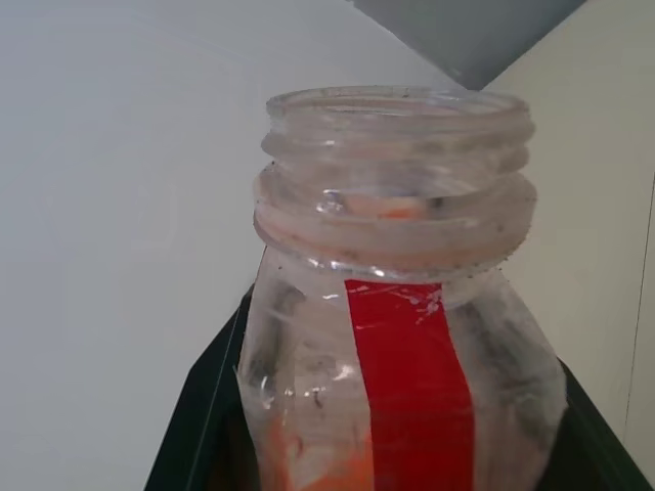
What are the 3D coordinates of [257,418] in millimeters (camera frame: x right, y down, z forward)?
(-11, 27, 63)

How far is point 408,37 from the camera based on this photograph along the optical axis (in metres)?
0.787

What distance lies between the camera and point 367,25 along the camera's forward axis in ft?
2.520

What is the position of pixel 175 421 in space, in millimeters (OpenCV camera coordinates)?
(-24, 28, 63)

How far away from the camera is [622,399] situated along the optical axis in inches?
9.14

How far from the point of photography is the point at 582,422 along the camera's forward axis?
0.068 m

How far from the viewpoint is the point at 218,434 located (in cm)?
5.9

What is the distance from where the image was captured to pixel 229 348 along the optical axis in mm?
71

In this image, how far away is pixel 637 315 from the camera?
0.252 metres

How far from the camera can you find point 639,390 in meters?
0.227

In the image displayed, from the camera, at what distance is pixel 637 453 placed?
0.212 m
